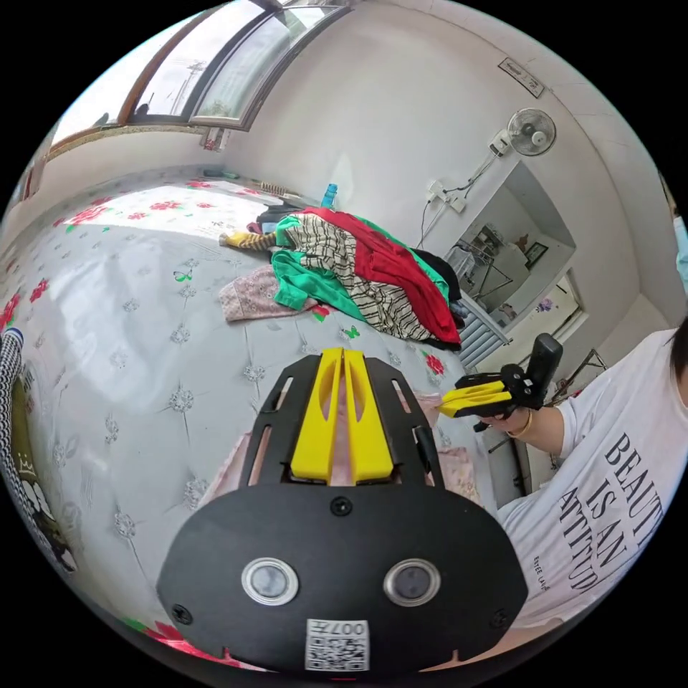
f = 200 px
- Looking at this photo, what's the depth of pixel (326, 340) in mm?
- It's 435 mm away.
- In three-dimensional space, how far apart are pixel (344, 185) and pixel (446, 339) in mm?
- Straight line: 1353 mm.
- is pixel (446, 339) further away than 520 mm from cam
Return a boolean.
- True
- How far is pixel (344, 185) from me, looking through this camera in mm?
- It's 1208 mm away.
